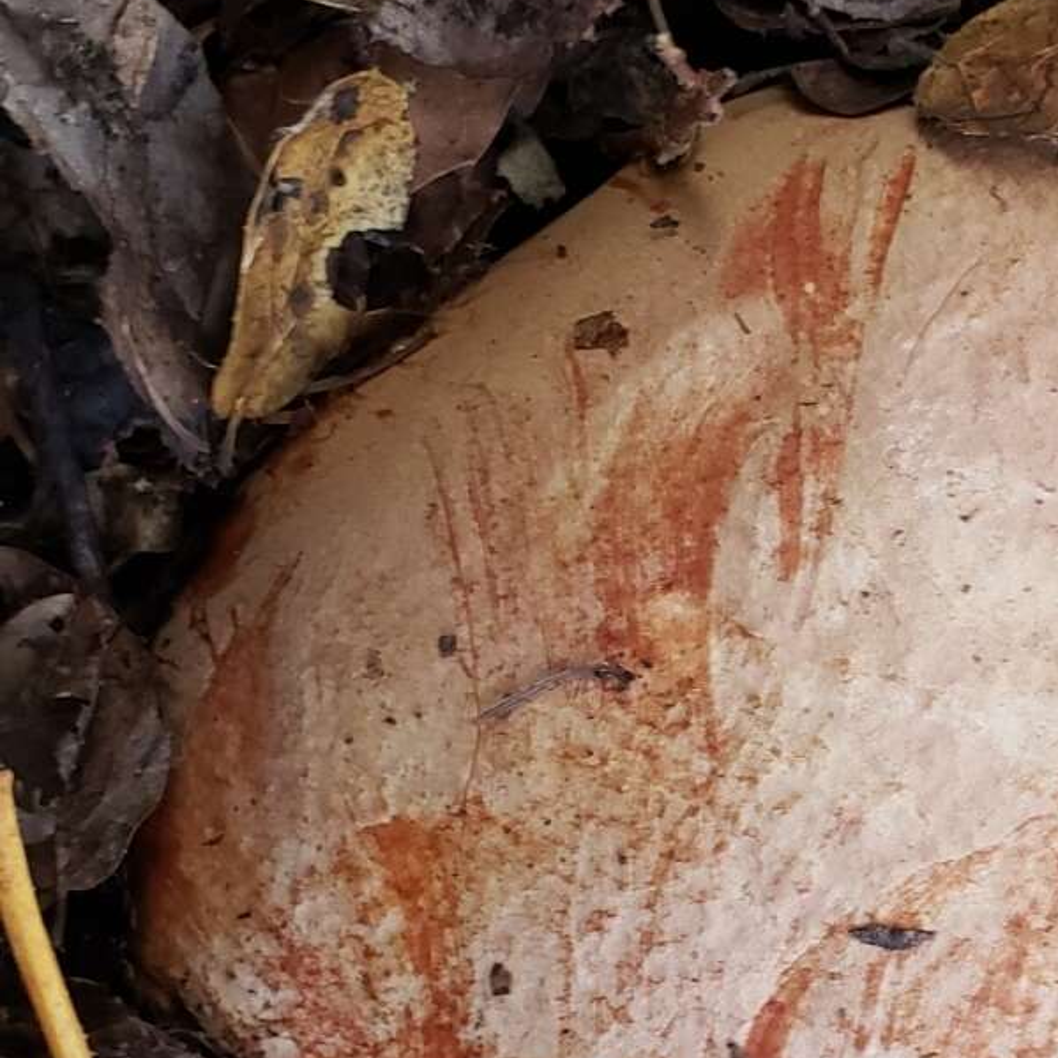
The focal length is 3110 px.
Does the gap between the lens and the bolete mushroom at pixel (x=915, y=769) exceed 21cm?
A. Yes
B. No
A
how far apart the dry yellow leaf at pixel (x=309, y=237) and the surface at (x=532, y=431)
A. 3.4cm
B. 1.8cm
A
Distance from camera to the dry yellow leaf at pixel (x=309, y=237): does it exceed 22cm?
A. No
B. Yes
B
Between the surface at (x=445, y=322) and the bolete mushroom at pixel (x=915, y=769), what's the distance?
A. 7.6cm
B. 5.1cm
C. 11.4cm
A
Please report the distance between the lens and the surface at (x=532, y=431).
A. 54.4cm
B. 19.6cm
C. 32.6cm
C
